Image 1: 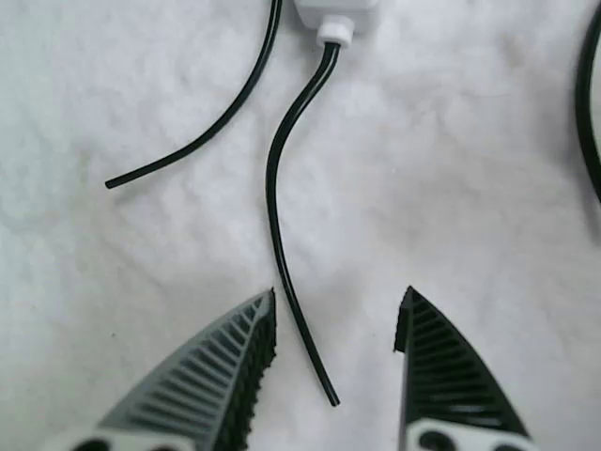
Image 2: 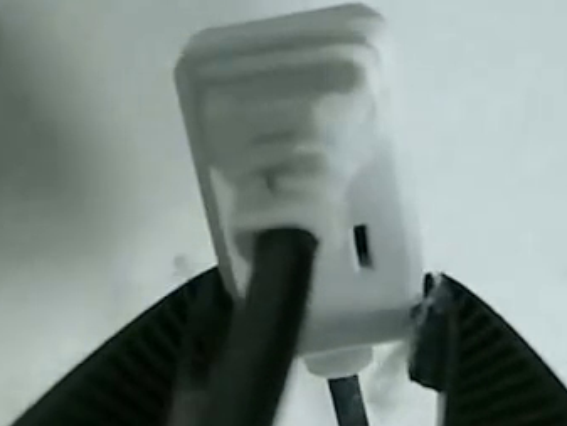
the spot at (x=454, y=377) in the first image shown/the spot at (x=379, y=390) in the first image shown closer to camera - the spot at (x=454, y=377) in the first image shown
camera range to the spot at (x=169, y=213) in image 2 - 17.7 cm
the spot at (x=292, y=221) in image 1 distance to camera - 13.8 cm
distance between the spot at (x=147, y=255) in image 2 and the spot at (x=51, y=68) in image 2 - 4.7 cm
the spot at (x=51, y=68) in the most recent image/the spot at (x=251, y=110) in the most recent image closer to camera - the spot at (x=251, y=110) in the most recent image
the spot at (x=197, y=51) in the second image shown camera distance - 10.2 cm
